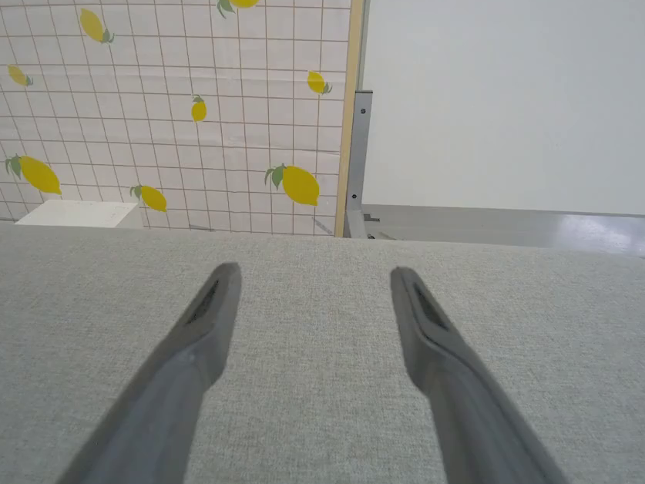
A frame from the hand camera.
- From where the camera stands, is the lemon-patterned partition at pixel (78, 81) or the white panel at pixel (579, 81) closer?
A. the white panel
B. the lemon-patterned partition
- B.
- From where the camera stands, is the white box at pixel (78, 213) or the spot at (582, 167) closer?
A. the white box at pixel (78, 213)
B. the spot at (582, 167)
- A.
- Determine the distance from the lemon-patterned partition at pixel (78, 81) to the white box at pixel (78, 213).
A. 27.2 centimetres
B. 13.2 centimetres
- A.
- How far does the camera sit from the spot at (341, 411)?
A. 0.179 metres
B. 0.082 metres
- A.
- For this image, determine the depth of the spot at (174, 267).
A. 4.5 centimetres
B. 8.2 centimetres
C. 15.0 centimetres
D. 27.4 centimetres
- D.
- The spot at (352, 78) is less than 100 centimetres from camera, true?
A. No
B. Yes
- B.
